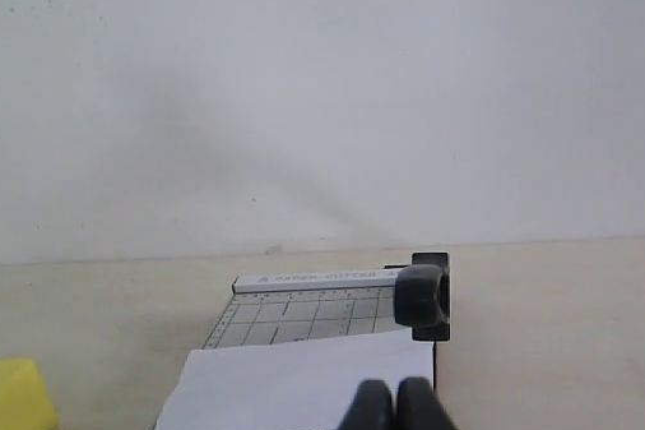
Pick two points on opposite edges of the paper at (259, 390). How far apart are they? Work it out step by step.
Physical span ≈ 18.1 cm
Edges: (166, 401), (432, 372)
Span in pixels = √((432 - 166)² + (401 - 372)²) = 268 px
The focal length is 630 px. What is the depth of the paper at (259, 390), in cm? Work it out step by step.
Depth = focal length · physical span / span in pixels = 630 · 18.1 / 268 = 42.5 cm
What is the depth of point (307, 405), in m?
0.409
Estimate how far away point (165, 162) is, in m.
0.681
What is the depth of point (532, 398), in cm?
45.4
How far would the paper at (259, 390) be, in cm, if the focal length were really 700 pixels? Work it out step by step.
Depth = focal length · physical span / span in pixels = 700 · 18.1 / 268 = 47.3 cm
